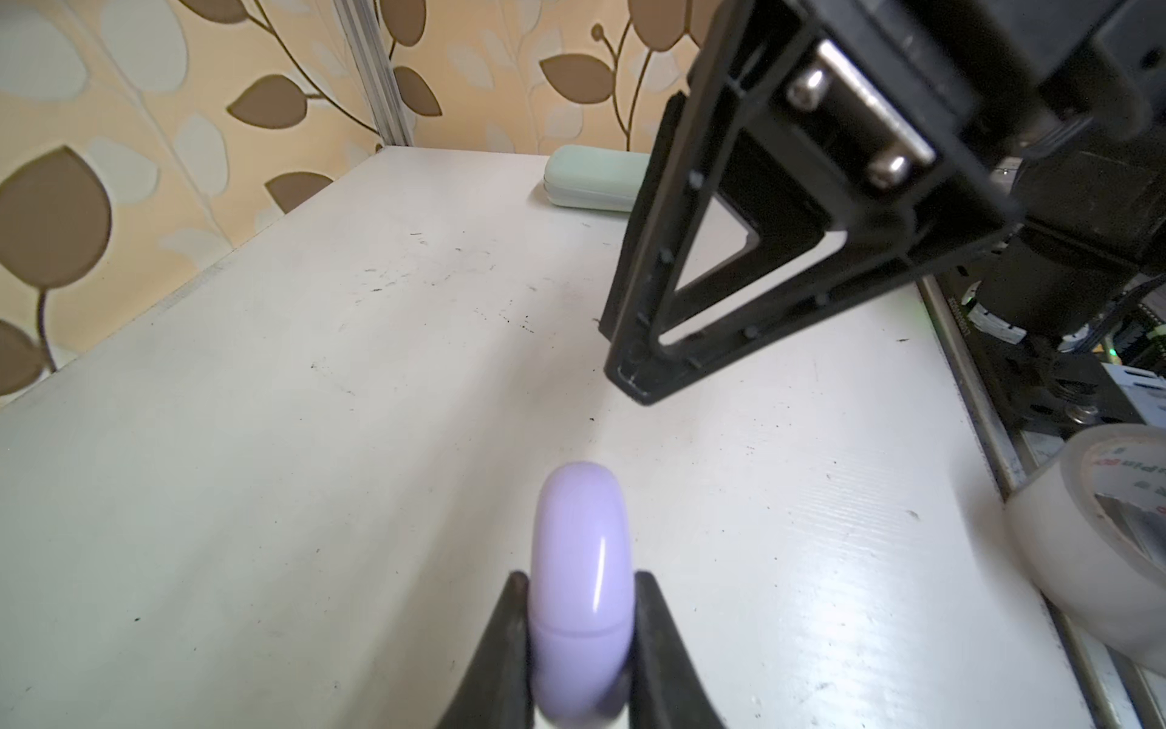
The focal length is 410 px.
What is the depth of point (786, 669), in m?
0.186
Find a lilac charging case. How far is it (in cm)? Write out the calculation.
Location: (580, 603)
Edges: (528, 594), (634, 594)
Apparent span = 634 - 528 = 106 px
Physical span ≈ 1.9 cm
Distance from the camera = focal length · physical span / apparent span = 410 · 1.9 / 106 = 7.3 cm
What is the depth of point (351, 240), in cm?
46.5
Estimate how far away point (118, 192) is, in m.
0.393
